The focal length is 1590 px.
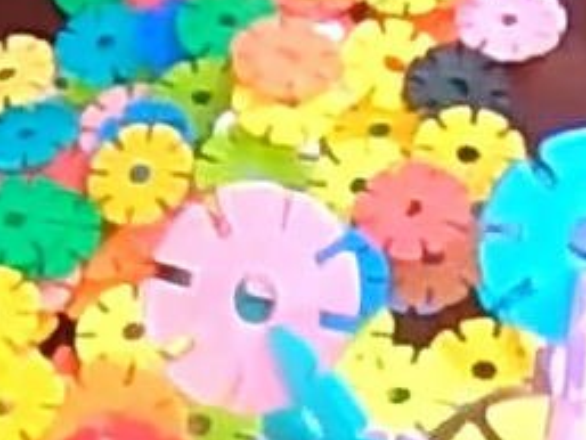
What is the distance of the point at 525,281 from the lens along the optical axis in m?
0.231

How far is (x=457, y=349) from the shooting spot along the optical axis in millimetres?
422

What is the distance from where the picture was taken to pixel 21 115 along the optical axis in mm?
489

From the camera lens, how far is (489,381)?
41.7 cm

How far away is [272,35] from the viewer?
0.478m

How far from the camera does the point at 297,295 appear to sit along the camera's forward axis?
0.743ft

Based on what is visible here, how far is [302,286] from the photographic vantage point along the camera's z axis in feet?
0.744

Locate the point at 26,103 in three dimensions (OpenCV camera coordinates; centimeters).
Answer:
(-8.2, -3.6, 49.3)

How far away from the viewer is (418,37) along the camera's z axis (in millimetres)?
481

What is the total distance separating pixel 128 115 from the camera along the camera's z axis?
0.475 metres
